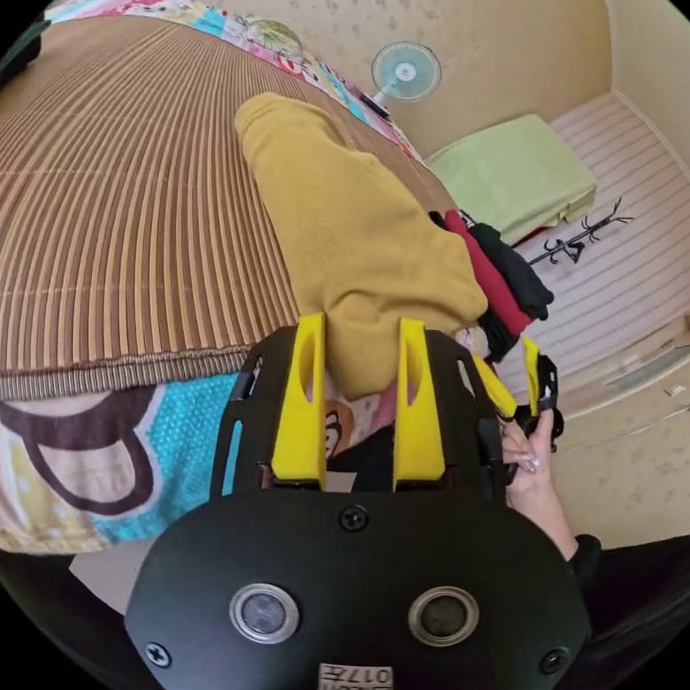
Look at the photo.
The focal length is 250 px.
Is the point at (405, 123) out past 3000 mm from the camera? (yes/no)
no
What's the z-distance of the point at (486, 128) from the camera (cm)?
159.0 cm
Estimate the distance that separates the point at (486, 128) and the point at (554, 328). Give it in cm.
210.3 cm
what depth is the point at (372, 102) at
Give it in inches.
41.4 in
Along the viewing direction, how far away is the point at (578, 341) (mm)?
1741 mm
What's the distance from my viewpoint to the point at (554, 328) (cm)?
189.2 cm
